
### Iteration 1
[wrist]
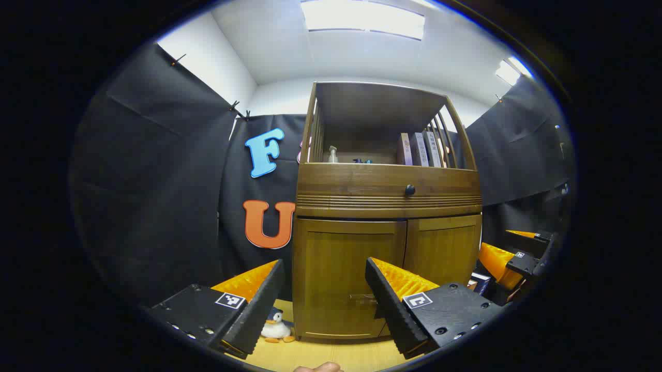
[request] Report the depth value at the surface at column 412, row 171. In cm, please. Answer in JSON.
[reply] {"result_cm": 38.5}
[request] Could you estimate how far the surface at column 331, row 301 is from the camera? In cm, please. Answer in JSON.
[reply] {"result_cm": 32.6}
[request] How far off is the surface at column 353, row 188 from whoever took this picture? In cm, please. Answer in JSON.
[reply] {"result_cm": 38.0}
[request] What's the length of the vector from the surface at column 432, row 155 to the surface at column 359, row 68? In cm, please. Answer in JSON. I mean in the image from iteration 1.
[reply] {"result_cm": 157.9}
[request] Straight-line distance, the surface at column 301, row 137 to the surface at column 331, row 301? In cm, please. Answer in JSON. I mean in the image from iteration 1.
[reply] {"result_cm": 92.8}

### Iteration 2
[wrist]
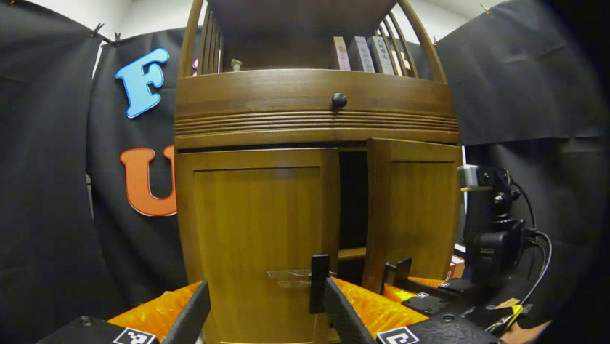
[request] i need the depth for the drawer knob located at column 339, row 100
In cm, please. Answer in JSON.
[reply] {"result_cm": 36.0}
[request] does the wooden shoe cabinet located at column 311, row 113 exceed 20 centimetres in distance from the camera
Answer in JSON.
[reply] {"result": true}
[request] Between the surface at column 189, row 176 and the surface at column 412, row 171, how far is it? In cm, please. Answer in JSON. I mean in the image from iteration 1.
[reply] {"result_cm": 89.5}
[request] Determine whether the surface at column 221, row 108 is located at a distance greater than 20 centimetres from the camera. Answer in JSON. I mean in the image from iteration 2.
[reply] {"result": true}
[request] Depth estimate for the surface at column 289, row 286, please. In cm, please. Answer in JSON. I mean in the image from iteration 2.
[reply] {"result_cm": 37.0}
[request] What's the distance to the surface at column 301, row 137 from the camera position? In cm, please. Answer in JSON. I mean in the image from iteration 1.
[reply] {"result_cm": 94.6}
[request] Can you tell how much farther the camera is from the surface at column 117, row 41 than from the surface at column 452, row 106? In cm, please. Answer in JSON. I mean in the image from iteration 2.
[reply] {"result_cm": 21.8}
